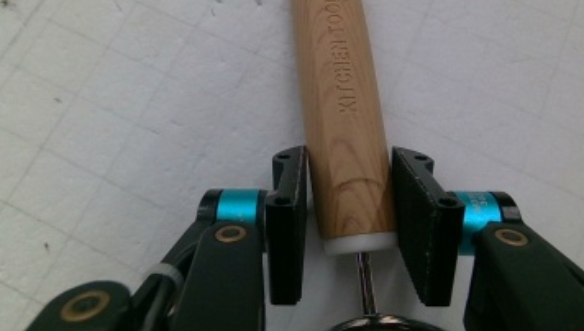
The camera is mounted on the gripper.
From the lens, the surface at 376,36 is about 122 millimeters away.
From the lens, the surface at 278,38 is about 124 millimeters away.
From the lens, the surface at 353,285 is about 106 millimeters away.
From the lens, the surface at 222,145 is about 116 millimeters away.
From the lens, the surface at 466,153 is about 112 millimeters away.
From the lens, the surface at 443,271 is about 71 millimeters away.
